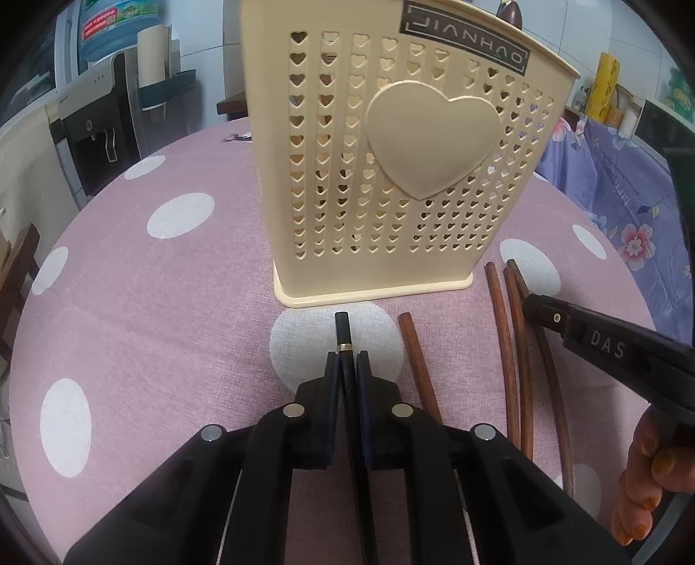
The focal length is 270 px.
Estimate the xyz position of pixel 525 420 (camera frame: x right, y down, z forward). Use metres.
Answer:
(0.099, 0.072, 0.111)

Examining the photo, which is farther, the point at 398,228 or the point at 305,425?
the point at 398,228

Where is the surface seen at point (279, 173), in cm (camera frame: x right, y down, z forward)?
(-2.4, -4.2, 8.6)

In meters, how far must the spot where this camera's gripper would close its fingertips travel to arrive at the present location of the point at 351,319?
0.03

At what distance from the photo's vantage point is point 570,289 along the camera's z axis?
184mm

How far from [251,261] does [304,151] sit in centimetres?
10.5

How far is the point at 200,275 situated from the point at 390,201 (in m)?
0.13

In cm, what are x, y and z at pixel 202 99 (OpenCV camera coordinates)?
(-44.9, -59.2, 56.7)

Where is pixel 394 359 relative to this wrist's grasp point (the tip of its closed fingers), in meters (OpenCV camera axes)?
(0.024, 0.001, 0.004)

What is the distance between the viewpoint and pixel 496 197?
11.2 centimetres

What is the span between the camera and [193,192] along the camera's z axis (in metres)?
0.22

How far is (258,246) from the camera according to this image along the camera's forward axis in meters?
0.18

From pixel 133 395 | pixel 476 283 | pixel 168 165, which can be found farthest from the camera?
pixel 168 165

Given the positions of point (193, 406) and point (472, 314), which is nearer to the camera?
point (193, 406)

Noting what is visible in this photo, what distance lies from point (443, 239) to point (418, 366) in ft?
0.22

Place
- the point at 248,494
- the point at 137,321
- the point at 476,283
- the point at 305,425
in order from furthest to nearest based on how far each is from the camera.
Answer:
the point at 476,283 > the point at 137,321 > the point at 305,425 > the point at 248,494

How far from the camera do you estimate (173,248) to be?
0.17 meters

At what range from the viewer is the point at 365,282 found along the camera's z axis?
0.485 ft

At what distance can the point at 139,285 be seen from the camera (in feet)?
0.49

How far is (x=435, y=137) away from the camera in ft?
0.27

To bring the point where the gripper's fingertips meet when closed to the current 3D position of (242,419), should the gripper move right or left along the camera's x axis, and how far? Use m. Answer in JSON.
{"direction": "left", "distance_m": 0.049}

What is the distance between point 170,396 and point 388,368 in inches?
4.56

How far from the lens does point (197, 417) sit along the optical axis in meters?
0.10

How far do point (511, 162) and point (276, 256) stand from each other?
0.12 meters

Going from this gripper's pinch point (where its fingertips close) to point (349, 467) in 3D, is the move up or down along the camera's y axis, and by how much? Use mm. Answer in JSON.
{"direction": "down", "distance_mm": 43}

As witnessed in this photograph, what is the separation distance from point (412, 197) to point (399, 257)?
0.04 metres

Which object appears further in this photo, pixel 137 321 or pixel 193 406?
pixel 137 321
